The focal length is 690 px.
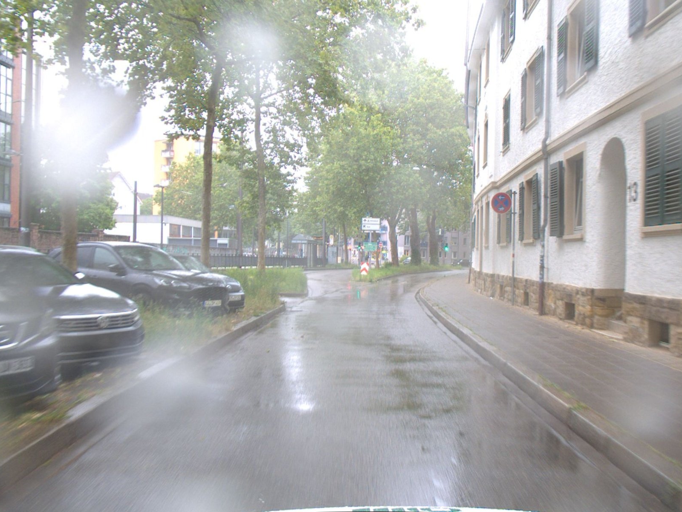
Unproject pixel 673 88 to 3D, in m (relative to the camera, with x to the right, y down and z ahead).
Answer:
(4.68, -2.25, 9.51)

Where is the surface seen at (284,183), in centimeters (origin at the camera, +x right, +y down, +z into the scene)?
(-259, -318, 3181)

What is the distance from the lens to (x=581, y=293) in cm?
1318

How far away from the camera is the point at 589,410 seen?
6065 millimetres

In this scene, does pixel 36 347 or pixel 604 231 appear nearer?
pixel 36 347

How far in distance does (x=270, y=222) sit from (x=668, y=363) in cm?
2462

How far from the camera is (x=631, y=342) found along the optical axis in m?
10.1

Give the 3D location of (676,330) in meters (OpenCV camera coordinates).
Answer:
(4.57, 0.97, 9.21)

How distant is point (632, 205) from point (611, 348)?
10.7 feet

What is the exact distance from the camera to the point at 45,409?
5.48 m

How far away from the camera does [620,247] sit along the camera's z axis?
12.3 meters

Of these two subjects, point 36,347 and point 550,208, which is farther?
point 550,208

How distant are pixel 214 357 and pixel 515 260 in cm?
1225

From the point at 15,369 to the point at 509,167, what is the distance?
18.3 meters

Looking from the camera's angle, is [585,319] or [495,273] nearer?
[585,319]

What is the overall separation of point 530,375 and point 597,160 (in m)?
6.07

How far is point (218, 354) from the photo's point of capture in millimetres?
9507

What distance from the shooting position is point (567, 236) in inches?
565

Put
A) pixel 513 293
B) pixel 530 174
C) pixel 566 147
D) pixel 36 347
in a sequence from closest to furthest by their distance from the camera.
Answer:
pixel 36 347 < pixel 566 147 < pixel 530 174 < pixel 513 293

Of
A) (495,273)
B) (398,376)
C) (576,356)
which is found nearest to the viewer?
(398,376)

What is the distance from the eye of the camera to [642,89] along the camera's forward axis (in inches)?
408

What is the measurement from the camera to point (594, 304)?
12466mm

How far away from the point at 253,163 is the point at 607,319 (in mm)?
21139
